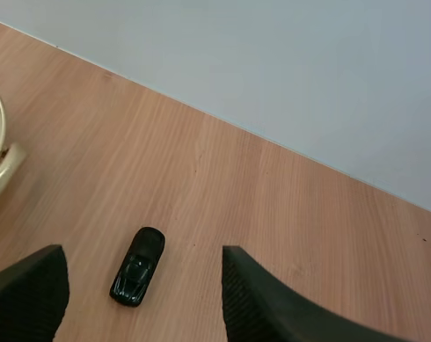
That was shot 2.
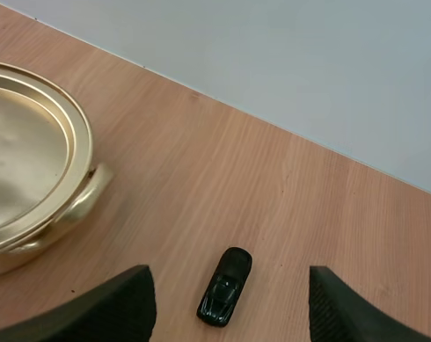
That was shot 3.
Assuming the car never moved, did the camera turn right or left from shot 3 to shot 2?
right
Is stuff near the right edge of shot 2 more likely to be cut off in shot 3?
yes
